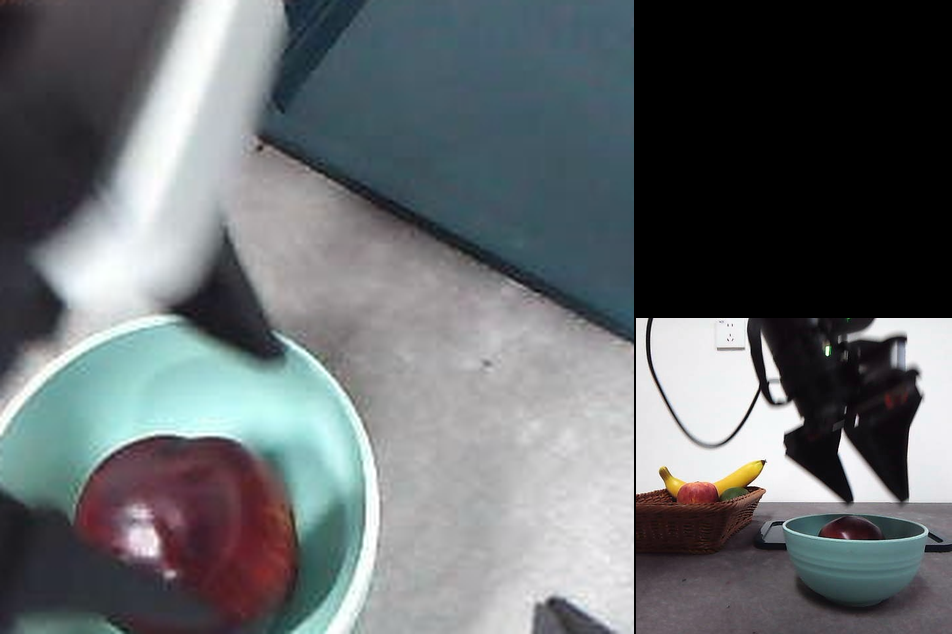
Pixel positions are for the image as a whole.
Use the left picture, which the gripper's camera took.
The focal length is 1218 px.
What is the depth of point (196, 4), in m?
0.18
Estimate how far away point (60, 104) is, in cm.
18.0
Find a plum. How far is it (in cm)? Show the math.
Position in the image: (190, 540)
Edge pixels: (147, 439), (239, 629)
Span in the image = √((239 − 147)² + (629 − 439)²) = 211 px
Real span ≈ 5.7 cm
Distance = focal length × real span ÷ span in the image = 1218 × 5.7 ÷ 211 = 32.9 cm
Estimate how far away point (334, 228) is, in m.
0.41
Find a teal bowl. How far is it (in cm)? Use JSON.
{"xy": [340, 475], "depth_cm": 34.9}
